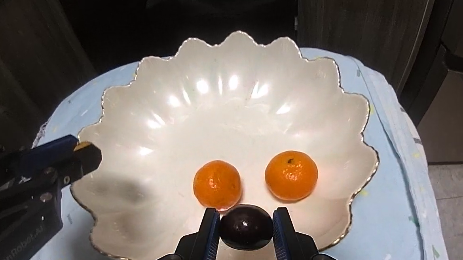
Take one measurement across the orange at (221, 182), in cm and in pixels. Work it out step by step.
Physical size ≈ 4.3 cm
Edges: (195, 197), (239, 174)
Size in the image = √((239 - 195)² + (197 - 174)²) = 50 px
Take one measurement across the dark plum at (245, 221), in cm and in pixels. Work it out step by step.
Physical size ≈ 2.3 cm
Edges: (245, 204), (245, 251)
Size in the image = 251 - 204 = 47 px
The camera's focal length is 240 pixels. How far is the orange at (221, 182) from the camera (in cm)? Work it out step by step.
Distance from the camera = focal length × physical size / size in the image = 240 × 4.3 / 50 = 20.6 cm
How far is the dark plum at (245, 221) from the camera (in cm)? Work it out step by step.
Distance from the camera = focal length × physical size / size in the image = 240 × 2.3 / 47 = 11.7 cm
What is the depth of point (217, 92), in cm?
30.0
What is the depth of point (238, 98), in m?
0.296
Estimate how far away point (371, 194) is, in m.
0.218
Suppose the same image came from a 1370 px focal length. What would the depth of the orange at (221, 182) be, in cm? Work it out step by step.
Distance from the camera = focal length × physical size / size in the image = 1370 × 4.3 / 50 = 117.8 cm
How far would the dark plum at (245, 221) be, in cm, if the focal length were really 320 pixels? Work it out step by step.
Distance from the camera = focal length × physical size / size in the image = 320 × 2.3 / 47 = 15.7 cm
